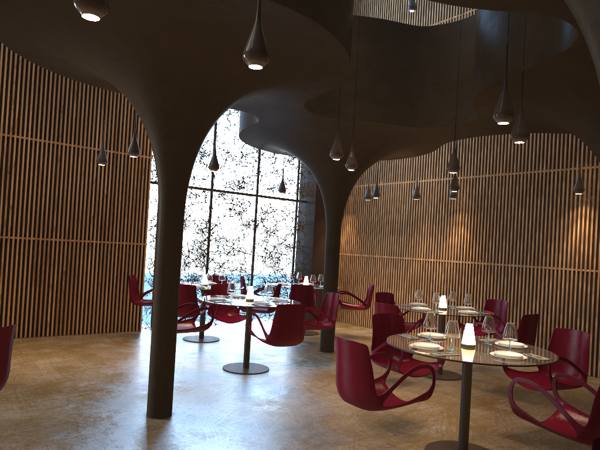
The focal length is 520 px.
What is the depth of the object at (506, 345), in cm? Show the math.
Endpoints: (493, 343), (527, 345)
Physical size ≈ 35.6 cm
Apparent size = √((527 − 493)² + (345 − 343)²) = 34 px
Distance = focal length × physical size ÷ apparent size = 520 × 35.6 ÷ 34 = 544.5 cm
